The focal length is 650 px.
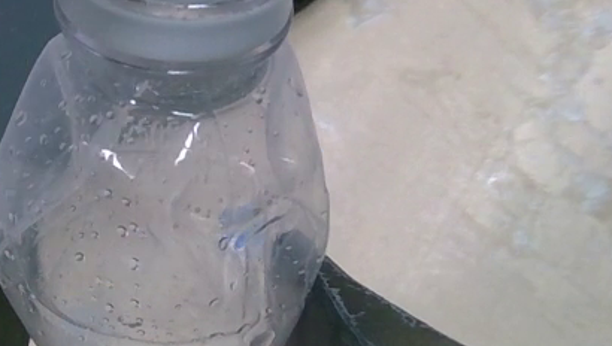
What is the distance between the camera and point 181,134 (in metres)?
0.085

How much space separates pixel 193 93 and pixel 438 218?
0.988ft

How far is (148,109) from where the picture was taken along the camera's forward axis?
0.268 feet

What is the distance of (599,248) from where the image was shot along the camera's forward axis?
356 millimetres

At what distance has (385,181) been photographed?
0.380 m

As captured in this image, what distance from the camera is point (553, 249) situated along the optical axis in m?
0.358

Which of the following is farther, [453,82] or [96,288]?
[453,82]

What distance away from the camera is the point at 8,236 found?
0.312 ft

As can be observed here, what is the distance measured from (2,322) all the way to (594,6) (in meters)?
0.392

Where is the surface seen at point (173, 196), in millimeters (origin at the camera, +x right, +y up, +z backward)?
(-18, -3, -88)

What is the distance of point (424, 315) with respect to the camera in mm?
351

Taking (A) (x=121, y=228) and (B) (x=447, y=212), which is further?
(B) (x=447, y=212)

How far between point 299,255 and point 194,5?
4.8 cm

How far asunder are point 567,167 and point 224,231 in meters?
0.316

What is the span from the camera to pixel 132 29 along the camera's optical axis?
0.073 meters

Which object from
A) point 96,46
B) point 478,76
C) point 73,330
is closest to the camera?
point 96,46

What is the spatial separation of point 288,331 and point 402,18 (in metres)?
0.335

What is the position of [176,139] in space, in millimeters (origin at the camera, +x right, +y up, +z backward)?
(-17, 4, -85)

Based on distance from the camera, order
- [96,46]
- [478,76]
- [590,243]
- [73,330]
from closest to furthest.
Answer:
[96,46] < [73,330] < [590,243] < [478,76]

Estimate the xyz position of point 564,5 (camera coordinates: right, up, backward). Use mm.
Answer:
(151, 101, -409)

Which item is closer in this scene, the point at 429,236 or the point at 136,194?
the point at 136,194

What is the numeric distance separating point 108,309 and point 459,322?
279mm

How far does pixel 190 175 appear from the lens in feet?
0.287
